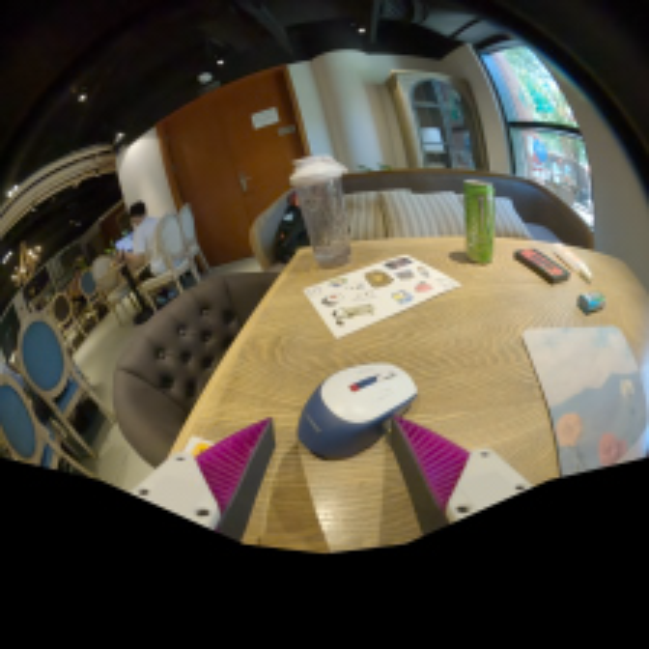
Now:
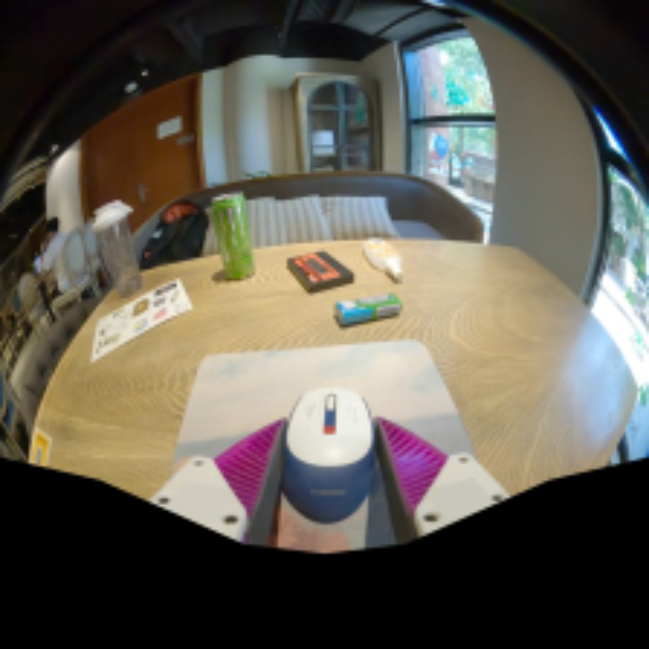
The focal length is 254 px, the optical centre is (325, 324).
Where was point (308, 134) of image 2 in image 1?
[417, 130]
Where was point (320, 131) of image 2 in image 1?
[427, 128]
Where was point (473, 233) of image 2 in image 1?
[587, 241]
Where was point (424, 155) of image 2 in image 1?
[526, 158]
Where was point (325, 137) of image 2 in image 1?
[433, 134]
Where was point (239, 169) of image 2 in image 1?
[350, 161]
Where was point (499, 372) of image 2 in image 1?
out of view
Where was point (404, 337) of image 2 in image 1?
[611, 323]
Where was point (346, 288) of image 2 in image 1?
[568, 283]
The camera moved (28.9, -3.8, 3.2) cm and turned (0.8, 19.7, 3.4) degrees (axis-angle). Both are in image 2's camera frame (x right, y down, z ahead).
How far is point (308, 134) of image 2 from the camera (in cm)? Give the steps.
In image 1: (417, 130)
Lens distortion: too large to triangulate
Depth ≈ 191.8 cm
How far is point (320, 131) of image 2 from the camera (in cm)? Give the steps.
In image 1: (427, 128)
Lens distortion: too large to triangulate
Depth ≈ 193.2 cm
